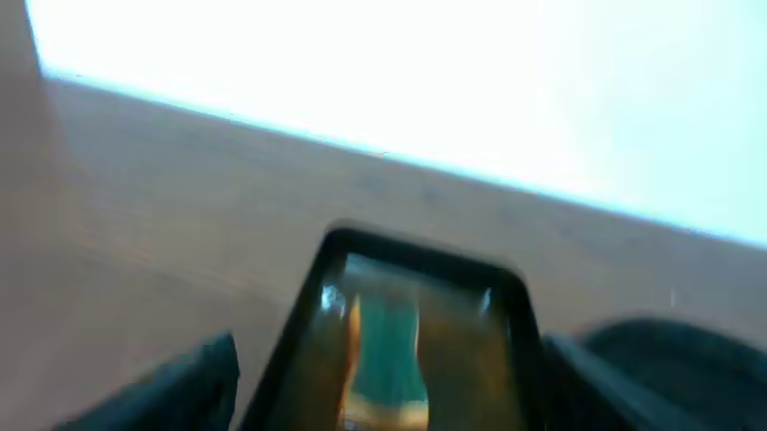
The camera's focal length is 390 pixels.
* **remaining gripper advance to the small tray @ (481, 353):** 16.5 cm.
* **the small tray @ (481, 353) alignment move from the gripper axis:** Right 7.7 cm / down 16.8 cm.
